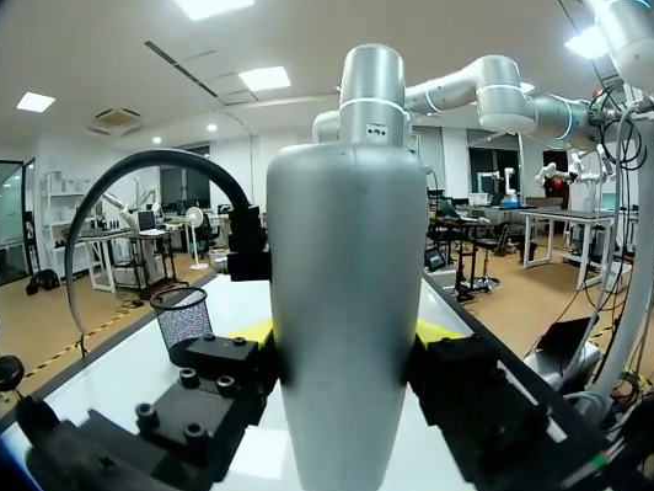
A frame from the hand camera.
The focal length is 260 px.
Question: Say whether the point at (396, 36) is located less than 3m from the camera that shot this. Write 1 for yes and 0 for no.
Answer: 1

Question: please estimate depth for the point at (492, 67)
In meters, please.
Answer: 0.382m

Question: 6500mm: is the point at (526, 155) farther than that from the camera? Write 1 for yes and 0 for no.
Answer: 0

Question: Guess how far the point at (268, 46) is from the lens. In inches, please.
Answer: 82.5in

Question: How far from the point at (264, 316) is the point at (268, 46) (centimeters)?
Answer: 279.2cm

